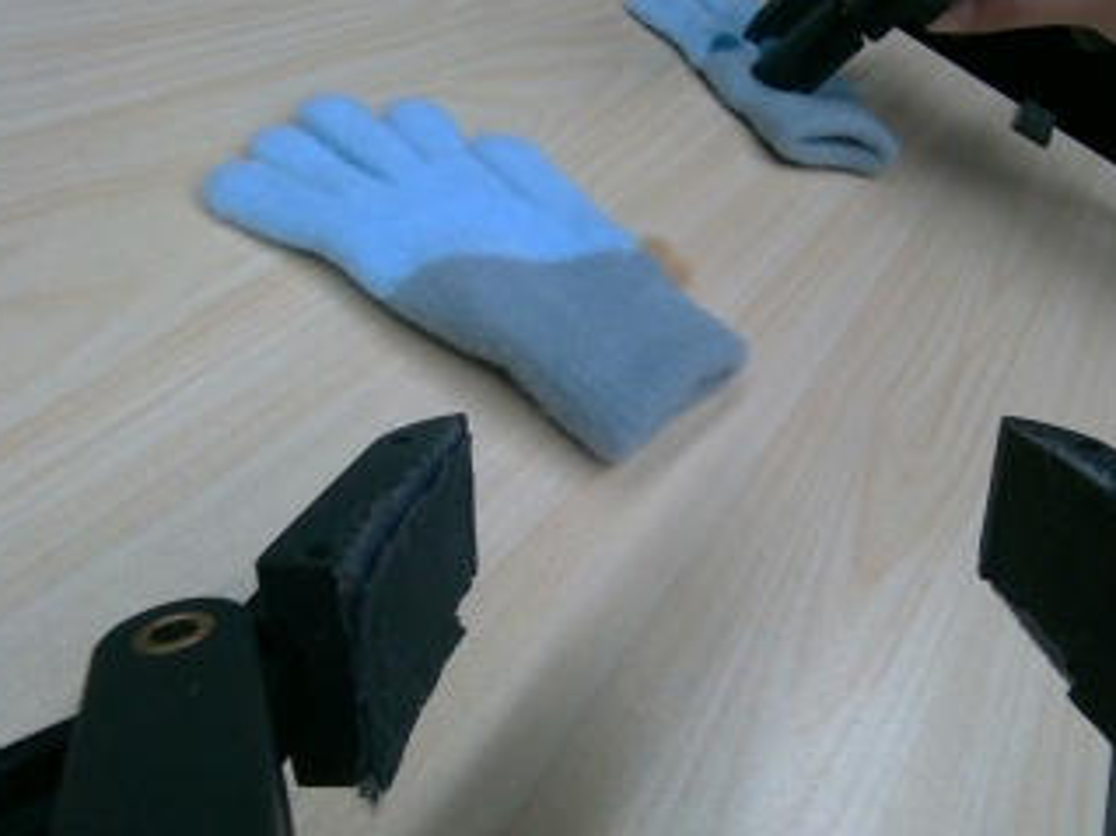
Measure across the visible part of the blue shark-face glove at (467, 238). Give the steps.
True size ≈ 13.1 cm
Edge pixels: (289, 126), (709, 390)
Size in the image = sqrt((709 - 289)^2 + (390 - 126)^2) = 496 px
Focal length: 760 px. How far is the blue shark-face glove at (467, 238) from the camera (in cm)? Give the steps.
Depth = focal length * true size / size in the image = 760 * 13.1 / 496 = 20.1 cm
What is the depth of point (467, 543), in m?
0.098
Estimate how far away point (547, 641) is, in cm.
14.5
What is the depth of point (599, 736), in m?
0.137
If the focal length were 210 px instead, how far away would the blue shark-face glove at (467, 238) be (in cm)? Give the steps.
Depth = focal length * true size / size in the image = 210 * 13.1 / 496 = 5.5 cm
